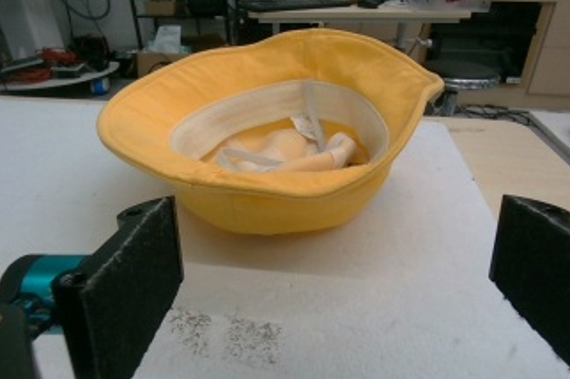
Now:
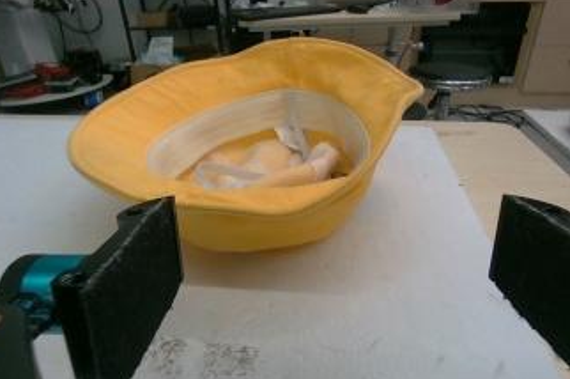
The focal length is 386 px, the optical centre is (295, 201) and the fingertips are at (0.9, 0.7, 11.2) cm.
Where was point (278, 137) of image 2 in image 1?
[295, 126]
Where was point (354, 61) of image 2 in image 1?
[374, 53]
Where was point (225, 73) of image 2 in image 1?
[244, 62]
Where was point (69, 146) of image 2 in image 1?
[99, 126]
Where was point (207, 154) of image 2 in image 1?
[225, 141]
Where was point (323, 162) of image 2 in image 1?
[341, 150]
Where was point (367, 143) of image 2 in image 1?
[386, 134]
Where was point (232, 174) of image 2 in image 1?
[251, 160]
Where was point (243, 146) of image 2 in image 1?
[259, 134]
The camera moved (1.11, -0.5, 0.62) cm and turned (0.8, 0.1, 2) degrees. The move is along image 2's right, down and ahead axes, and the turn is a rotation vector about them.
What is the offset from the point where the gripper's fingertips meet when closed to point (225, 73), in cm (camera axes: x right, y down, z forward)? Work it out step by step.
Match in image 1: (244, 62)
Lens distortion: small
Without the rotation = (244, 62) rotated by (-0.8, -0.1, -2) degrees = (239, 70)
Parallax in x = 239 - 225 = 14 px
Pixels from centre = 239 - 295 = -56 px
Depth = (focal length * move right - pixels from centre * move ahead) / parallax = (386 * 1.11 - (-56) * 0.62) / 14 = (428.46 - (-34.72)) / 14 = 463.18 / 14 = 33.1 cm
Right of the camera = (x - centre x) * depth / focal length = (225 - 295) * 33.1 / 386 = -6.0 cm
Down from the camera = (y - centre y) * depth / focal length = (73 - 201) * 33.1 / 386 = -11.0 cm
From the fingertips = (right, down, depth) - fingertips = (-6.0, -11.0, 33.1) - (0.9, 0.7, 11.2) = (-6.9, -11.7, 21.9) cm
If I closed now, would that point be between the fingertips? no
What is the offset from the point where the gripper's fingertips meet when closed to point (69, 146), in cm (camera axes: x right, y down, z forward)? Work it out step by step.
Match in image 1: (99, 126)
Lens distortion: small
Without the rotation = (99, 126) rotated by (-0.8, -0.1, -2) degrees = (96, 138)
Parallax in x = 96 - 69 = 27 px
Pixels from centre = 96 - 295 = -199 px
Depth = (focal length * move right - pixels from centre * move ahead) / parallax = (386 * 1.11 - (-199) * 0.62) / 27 = (428.46 - (-123.38)) / 27 = 551.84 / 27 = 20.4 cm
Right of the camera = (x - centre x) * depth / focal length = (69 - 295) * 20.4 / 386 = -11.9 cm
Down from the camera = (y - centre y) * depth / focal length = (146 - 201) * 20.4 / 386 = -2.9 cm
From the fingertips = (right, down, depth) - fingertips = (-11.9, -2.9, 20.4) - (0.9, 0.7, 11.2) = (-12.8, -3.6, 9.2) cm
If I closed now, would that point be between the fingertips? no
